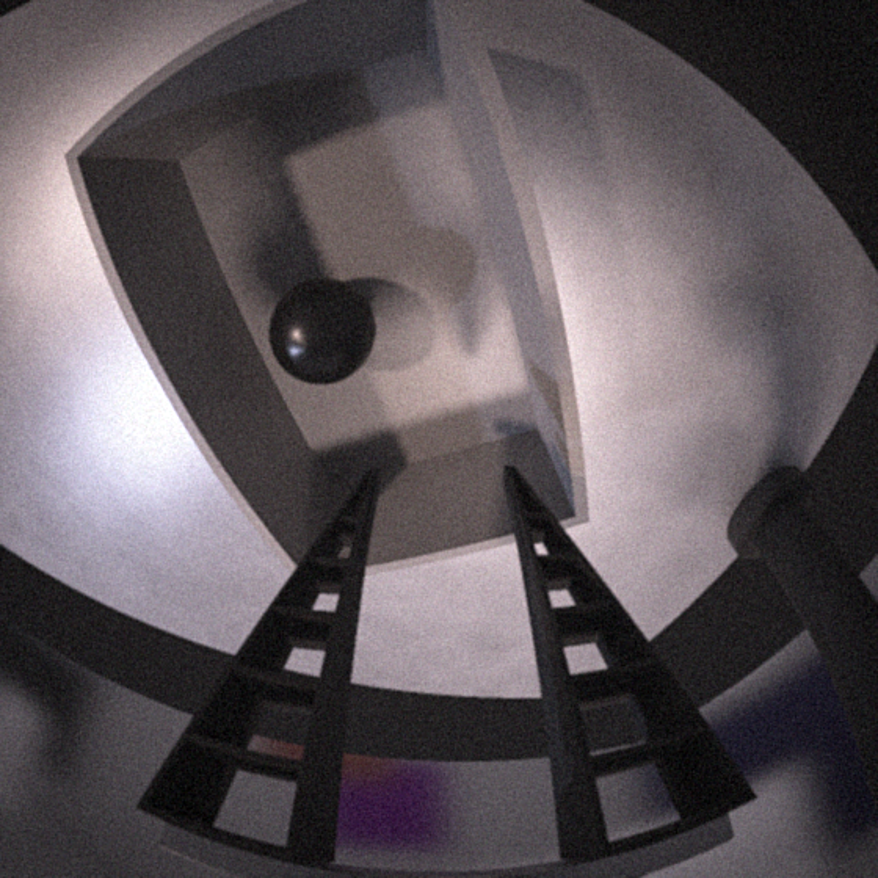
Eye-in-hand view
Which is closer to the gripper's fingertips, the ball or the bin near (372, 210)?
the ball
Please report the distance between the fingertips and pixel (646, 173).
~16.1 cm
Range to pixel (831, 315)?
~16.0 cm
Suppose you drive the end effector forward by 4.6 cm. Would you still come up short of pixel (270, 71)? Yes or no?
no
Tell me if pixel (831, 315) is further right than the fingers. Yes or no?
yes
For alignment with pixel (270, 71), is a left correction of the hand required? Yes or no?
yes
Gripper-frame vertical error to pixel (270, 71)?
14.4 cm up
